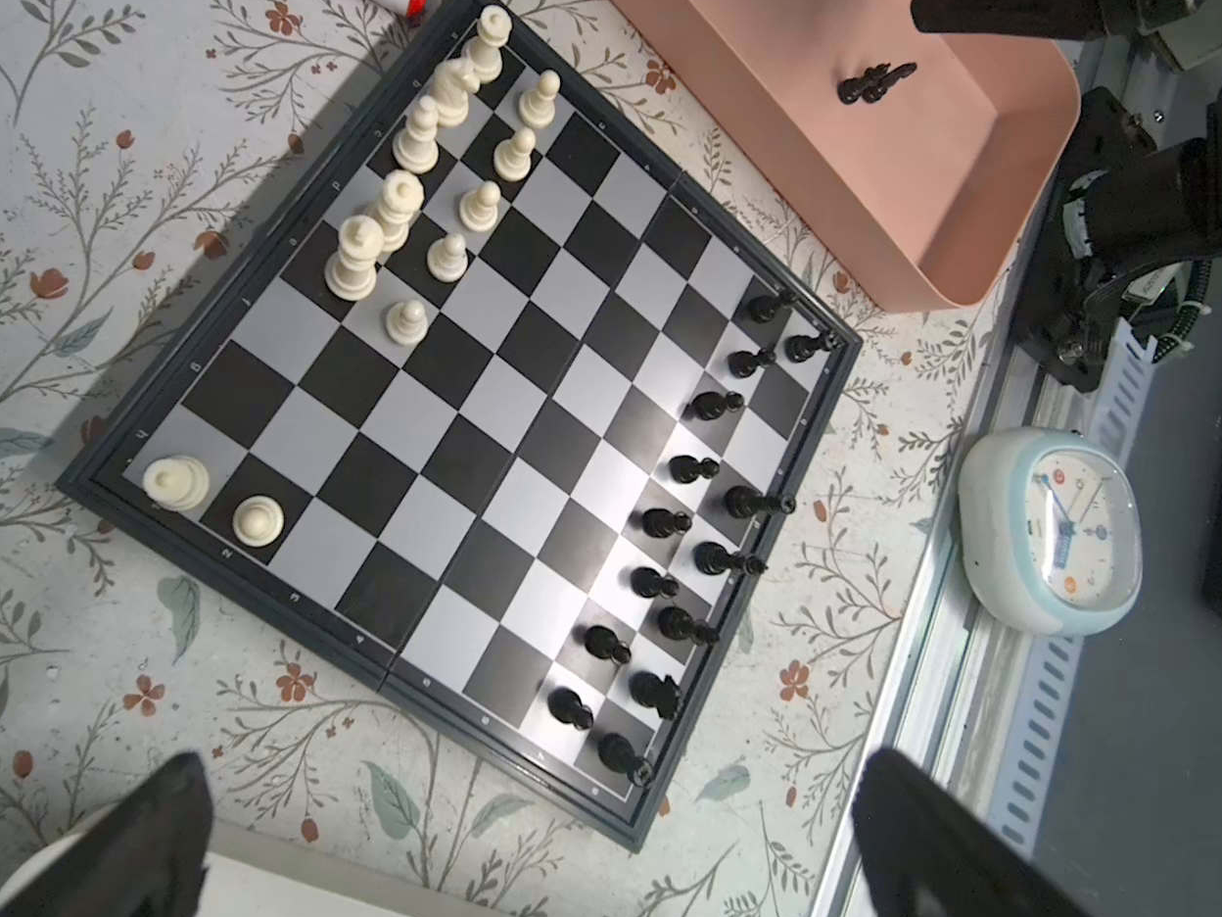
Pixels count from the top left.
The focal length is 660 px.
Query: Moving the clock which way, right or left, would make it less off-centre in the picture?
[A] left
[B] right
Result: [A]
Query: Which is more likely to get stuck when fed through a small hole, the board near 463,462 or the clock?
[A] the clock
[B] the board
Result: [B]
Query: Someone mistakenly called the bigger of these two the smaller one. Which did they call smaller, the board near 463,462 or the clock?
[A] the clock
[B] the board
Result: [B]
Query: To drag the black chessman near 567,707 away from the clock, should I pull it rightward in the picture?
[A] no
[B] yes
Result: [A]
